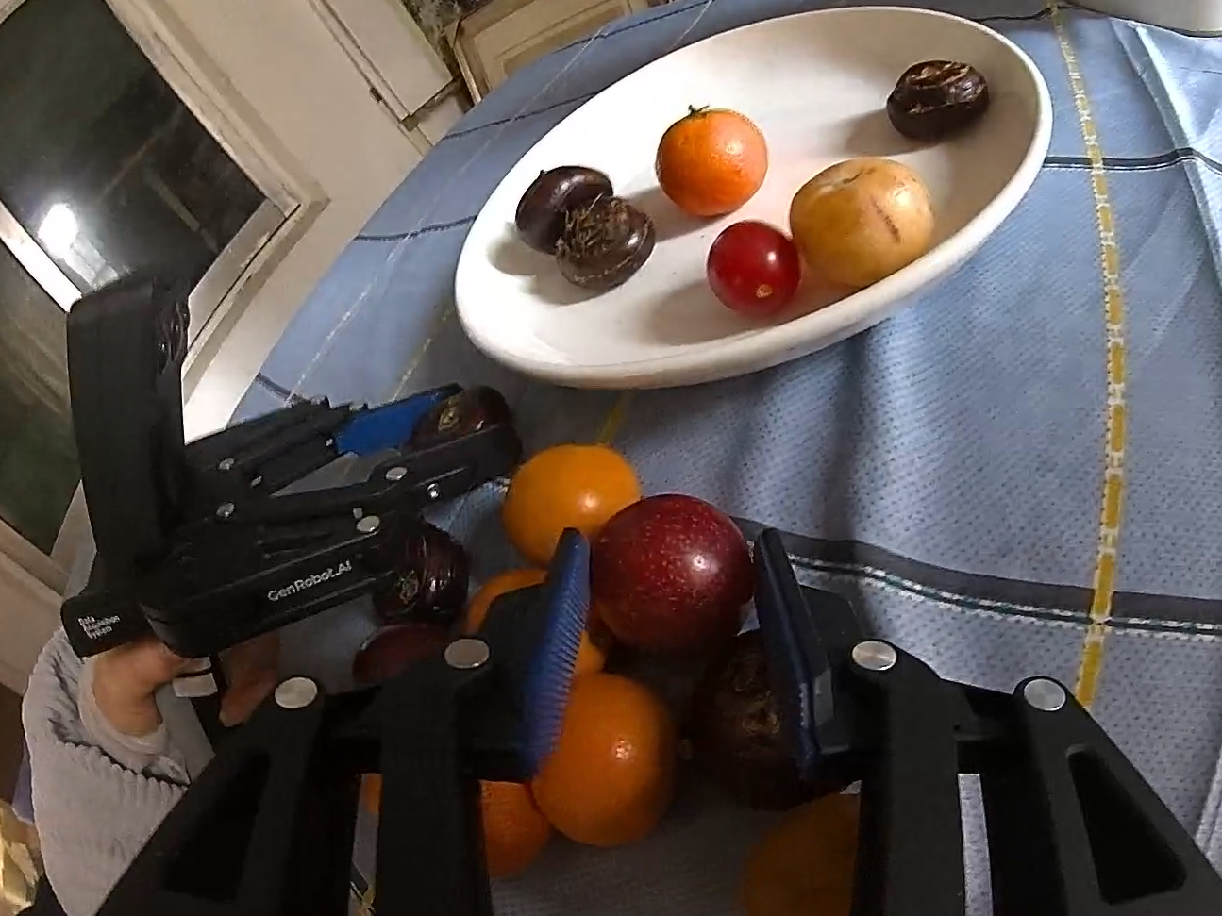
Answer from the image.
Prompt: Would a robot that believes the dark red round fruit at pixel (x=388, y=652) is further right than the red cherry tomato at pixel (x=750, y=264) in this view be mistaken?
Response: Yes

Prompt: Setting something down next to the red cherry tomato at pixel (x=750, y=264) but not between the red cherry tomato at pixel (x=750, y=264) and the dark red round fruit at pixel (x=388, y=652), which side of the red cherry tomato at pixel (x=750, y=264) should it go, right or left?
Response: Right

